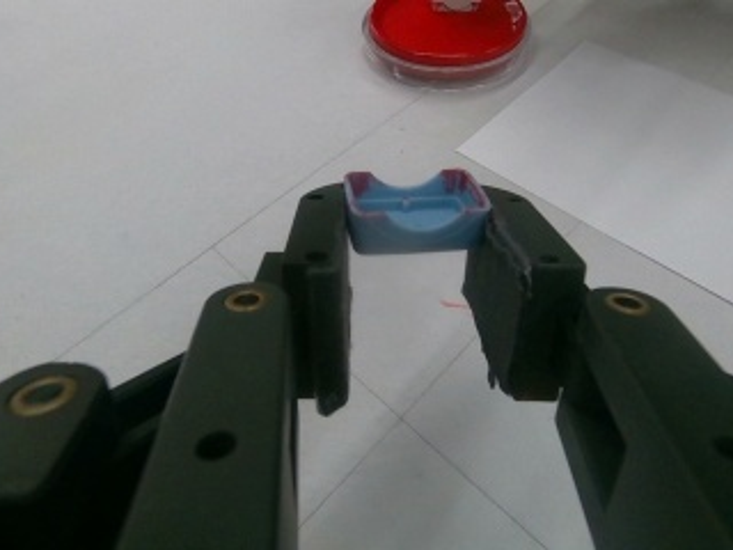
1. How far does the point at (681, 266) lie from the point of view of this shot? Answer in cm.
16.3 centimeters.
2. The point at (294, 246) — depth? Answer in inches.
3.4 inches.
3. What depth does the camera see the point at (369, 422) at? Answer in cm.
13.9 centimeters.
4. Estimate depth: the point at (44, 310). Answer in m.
0.166 meters.
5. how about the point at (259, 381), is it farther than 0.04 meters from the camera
Yes.
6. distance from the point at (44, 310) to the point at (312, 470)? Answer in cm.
10.7 centimeters.
